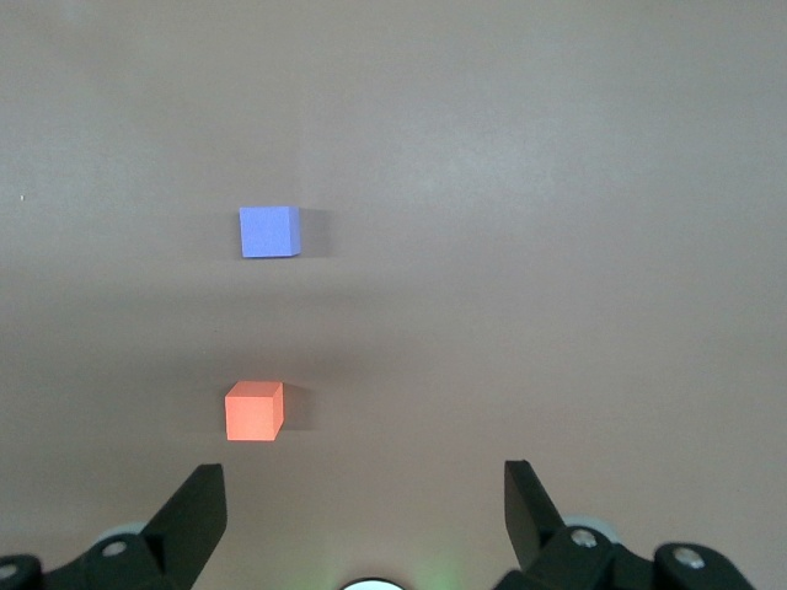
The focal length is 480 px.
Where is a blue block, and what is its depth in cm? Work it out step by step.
Position in the image: (268, 228)
Opposite edges: (270, 207), (270, 256)
Size in the image = 256 − 207 = 49 px
Actual size ≈ 5.9 cm
Depth = focal length × actual size / size in the image = 480 × 5.9 / 49 = 57.8 cm
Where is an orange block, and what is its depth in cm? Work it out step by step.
Position in the image: (252, 402)
Opposite edges: (254, 381), (254, 440)
Size in the image = 440 − 381 = 59 px
Actual size ≈ 8.0 cm
Depth = focal length × actual size / size in the image = 480 × 8.0 / 59 = 65.1 cm
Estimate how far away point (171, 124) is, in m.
0.610
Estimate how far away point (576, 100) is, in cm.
60.2
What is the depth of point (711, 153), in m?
0.612
